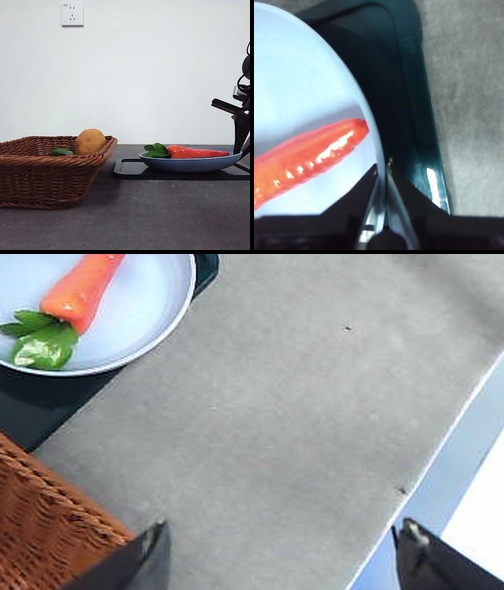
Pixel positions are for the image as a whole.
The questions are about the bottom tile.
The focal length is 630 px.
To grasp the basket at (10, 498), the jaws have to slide left.
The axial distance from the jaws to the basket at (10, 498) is 26.3 centimetres.
